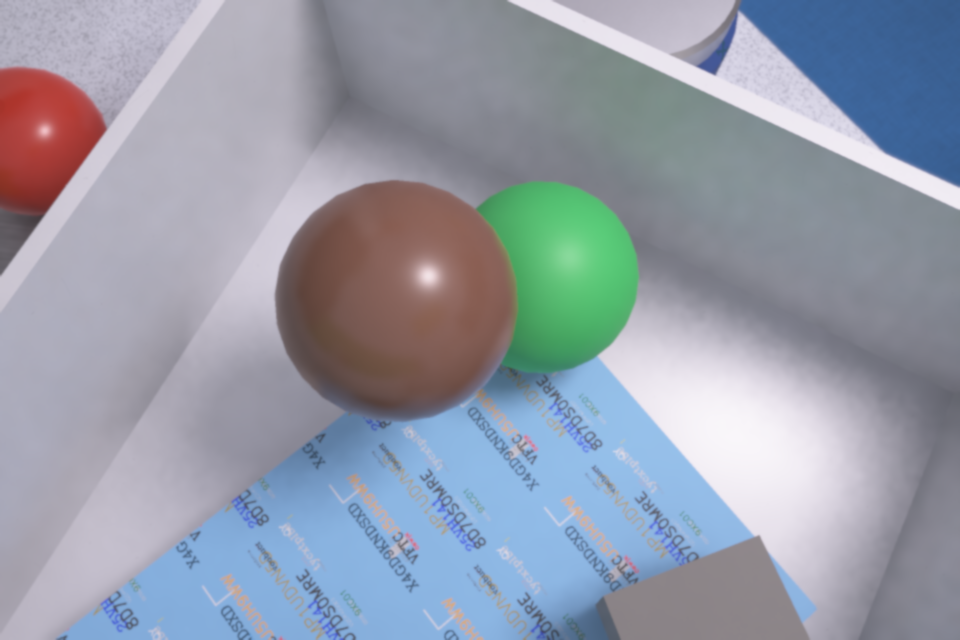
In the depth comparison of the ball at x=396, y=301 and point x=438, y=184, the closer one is the ball at x=396, y=301.
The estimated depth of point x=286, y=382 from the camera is 34 centimetres.
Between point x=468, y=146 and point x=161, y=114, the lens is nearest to point x=161, y=114.
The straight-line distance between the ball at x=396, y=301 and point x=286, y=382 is 15 centimetres.
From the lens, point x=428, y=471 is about 31 centimetres away.
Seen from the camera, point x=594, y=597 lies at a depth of 30 centimetres.
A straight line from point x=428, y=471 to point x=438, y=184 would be 13 centimetres long.
